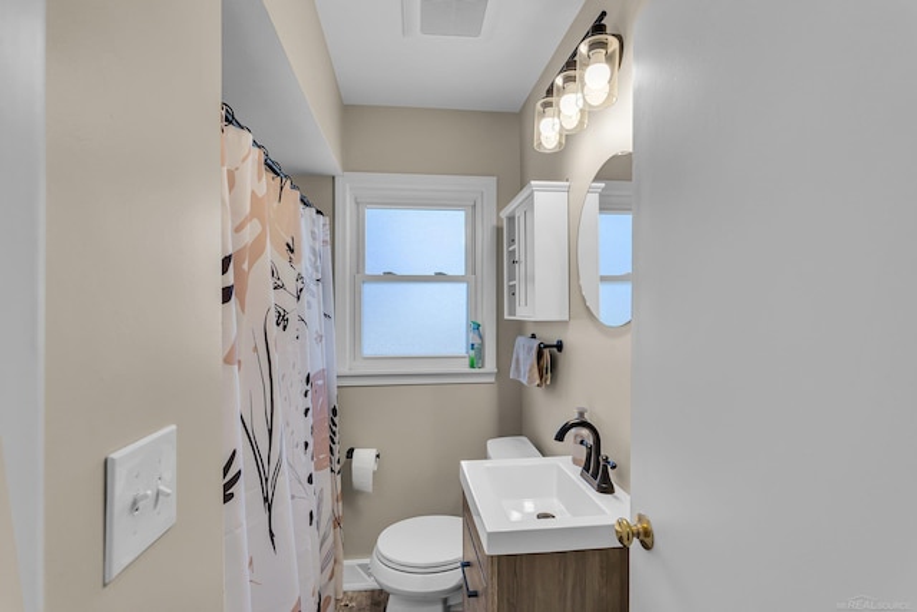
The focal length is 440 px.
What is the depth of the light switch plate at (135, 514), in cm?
50.6
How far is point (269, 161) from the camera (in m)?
1.278
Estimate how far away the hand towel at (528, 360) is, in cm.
197.0
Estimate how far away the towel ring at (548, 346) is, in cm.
185.0
